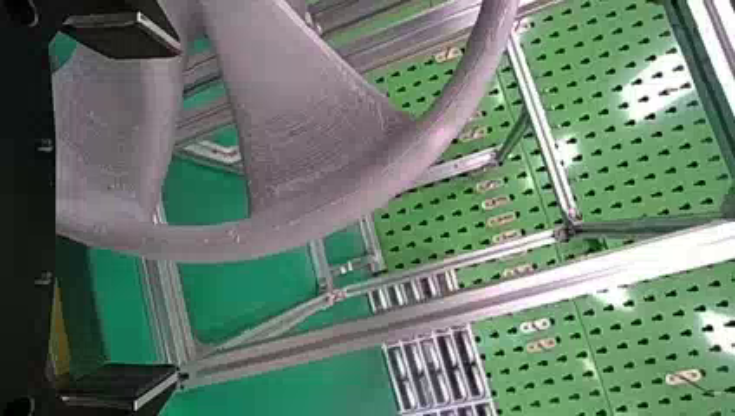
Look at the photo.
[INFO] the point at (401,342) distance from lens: 36.2 inches
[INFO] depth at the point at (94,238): 6.3 inches
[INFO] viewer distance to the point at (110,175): 6.9 inches
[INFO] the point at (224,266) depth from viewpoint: 16.0 inches
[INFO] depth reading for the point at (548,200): 39.8 inches
